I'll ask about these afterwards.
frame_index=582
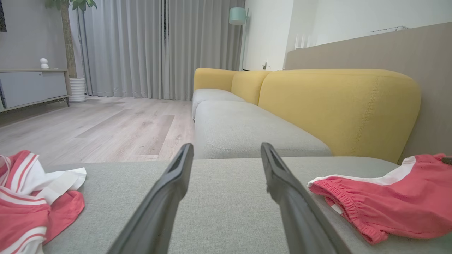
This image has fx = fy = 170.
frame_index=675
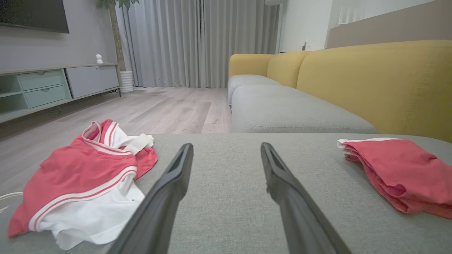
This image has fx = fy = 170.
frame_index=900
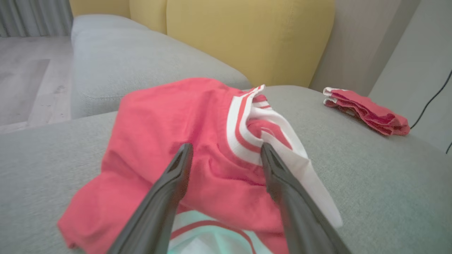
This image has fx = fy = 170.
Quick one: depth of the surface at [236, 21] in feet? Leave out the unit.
2.4

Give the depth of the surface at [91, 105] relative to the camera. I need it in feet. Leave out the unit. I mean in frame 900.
1.3

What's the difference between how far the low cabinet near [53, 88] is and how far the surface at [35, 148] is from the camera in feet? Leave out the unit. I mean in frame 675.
1.5

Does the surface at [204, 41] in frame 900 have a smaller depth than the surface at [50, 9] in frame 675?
yes

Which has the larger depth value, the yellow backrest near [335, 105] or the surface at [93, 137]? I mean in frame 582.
surface at [93, 137]

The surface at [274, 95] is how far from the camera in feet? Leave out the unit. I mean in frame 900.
1.4

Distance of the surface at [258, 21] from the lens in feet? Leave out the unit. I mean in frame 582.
8.6

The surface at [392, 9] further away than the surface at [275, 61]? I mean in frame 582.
no

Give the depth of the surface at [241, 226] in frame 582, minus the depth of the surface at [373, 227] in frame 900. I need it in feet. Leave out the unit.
0.3

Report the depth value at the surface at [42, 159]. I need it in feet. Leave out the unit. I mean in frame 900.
0.6

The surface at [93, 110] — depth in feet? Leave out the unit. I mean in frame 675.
6.6

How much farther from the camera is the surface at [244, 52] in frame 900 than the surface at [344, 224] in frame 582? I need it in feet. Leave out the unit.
1.5

